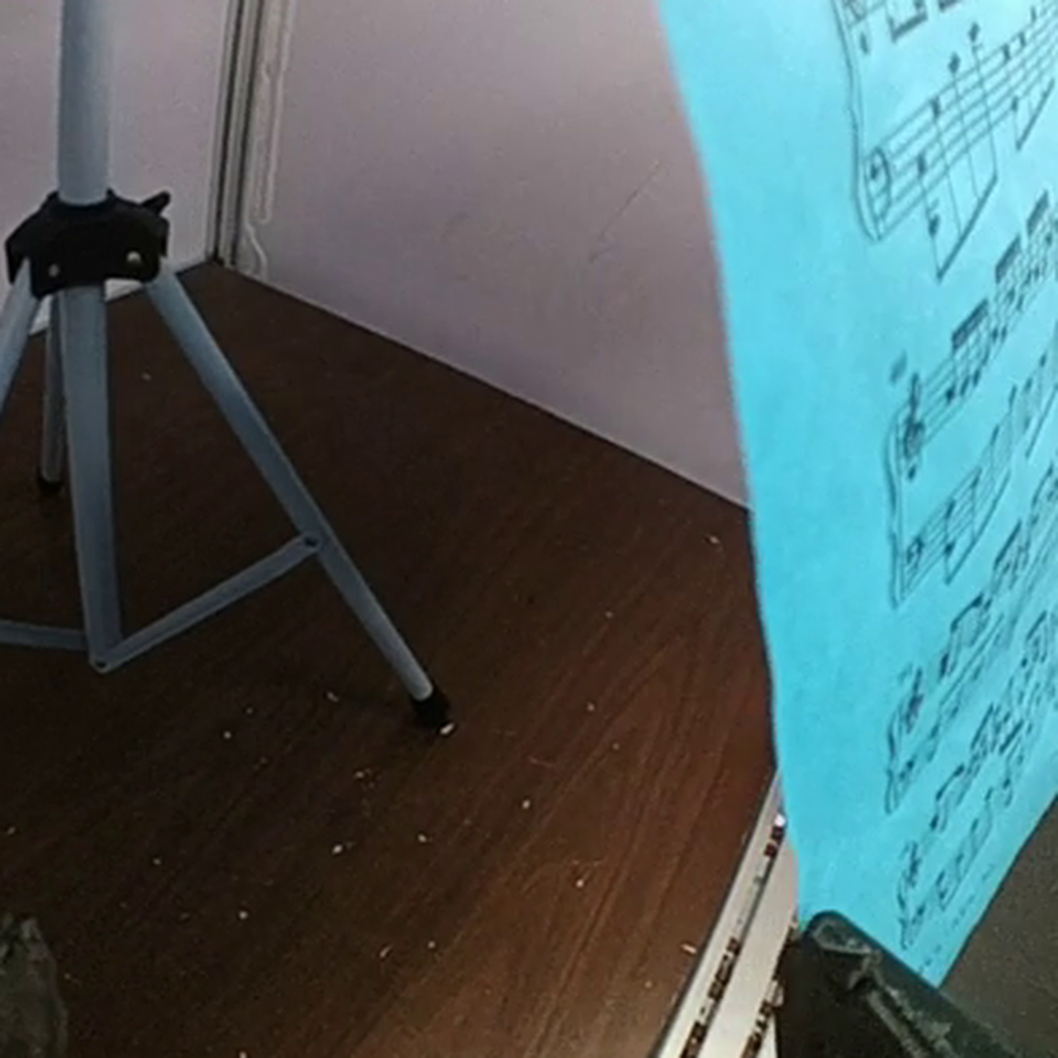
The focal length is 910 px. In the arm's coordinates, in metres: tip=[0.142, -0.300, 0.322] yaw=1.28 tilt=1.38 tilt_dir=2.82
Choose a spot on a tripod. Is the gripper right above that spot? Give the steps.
Tripod: at (95, 452)
Going straight down, the gripper lands: below the picture
Gap right in the picture ≈ -0.124 m
Gap up in the picture ≈ 0.275 m
Picture right, in the arm's axes = (cos(yaw), sin(yaw)) = (cos(1.28), sin(1.28)) = (0.287, 0.958)
Picture up, in the arm's axes = (-sin(yaw), cos(yaw)) = (-0.958, 0.287)
Move = gap right × picture right + gap up × picture up = -0.124 × (0.287, 0.958) + 0.275 × (-0.958, 0.287) = (-0.299, -0.040) m
Goal = tip + move = (0.142, -0.300) + (-0.299, -0.040) = (-0.157, -0.340) m
Distance to move = √((-0.299)² + (-0.040)²) = 0.302 m
Lined up (within 0.02 m)? 0.302 ≥ 0.02, so no
